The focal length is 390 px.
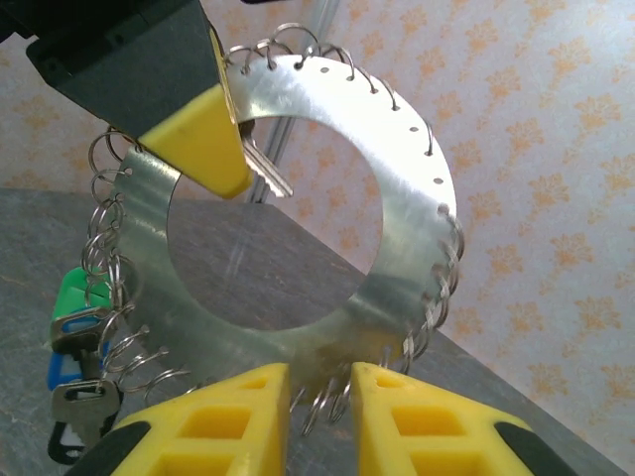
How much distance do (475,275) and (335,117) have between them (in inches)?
22.45

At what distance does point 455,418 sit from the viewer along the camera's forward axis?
0.067m

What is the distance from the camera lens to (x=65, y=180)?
26.52 inches

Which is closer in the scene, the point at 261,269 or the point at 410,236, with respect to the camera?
the point at 410,236

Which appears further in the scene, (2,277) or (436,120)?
(436,120)

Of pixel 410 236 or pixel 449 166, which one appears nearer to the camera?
pixel 410 236

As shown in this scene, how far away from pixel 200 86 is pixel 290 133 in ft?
2.689

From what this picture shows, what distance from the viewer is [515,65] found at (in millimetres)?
610

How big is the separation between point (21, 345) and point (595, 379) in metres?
0.690

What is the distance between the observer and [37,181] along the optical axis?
64.4 cm

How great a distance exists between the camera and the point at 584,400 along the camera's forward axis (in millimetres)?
551

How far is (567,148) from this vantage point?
0.566m

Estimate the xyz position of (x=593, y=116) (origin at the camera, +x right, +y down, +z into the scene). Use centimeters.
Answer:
(38.6, -16.8, 54.4)

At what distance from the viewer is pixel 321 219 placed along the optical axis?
86.6 cm

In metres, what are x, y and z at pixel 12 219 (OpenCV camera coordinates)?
(-0.396, -0.019, 0.492)

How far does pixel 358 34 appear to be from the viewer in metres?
0.805

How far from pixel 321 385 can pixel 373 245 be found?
64.4cm
